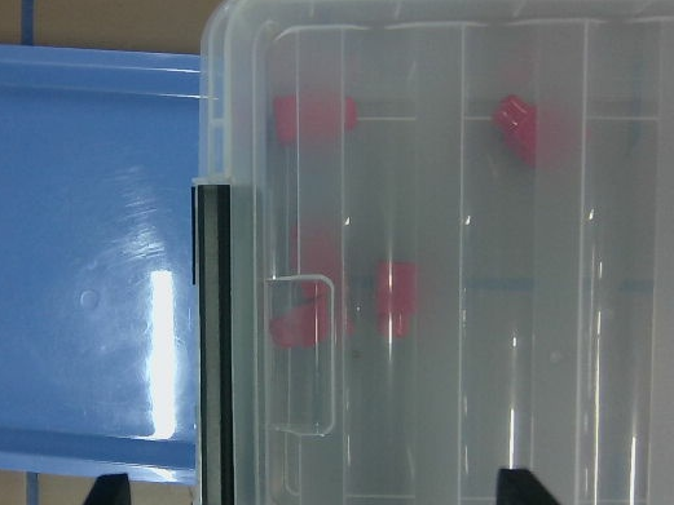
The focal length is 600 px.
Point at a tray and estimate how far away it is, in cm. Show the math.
Position in the image: (66, 253)
Edges: (51, 472), (64, 49)
Size in the image = sqrt((64 - 51)^2 + (472 - 49)^2) = 423 px
True size: about 33.3 cm
Depth = focal length * true size / size in the image = 600 * 33.3 / 423 = 47.2 cm
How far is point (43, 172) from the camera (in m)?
0.49
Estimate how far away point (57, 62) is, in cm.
46.0
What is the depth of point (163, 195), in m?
0.48
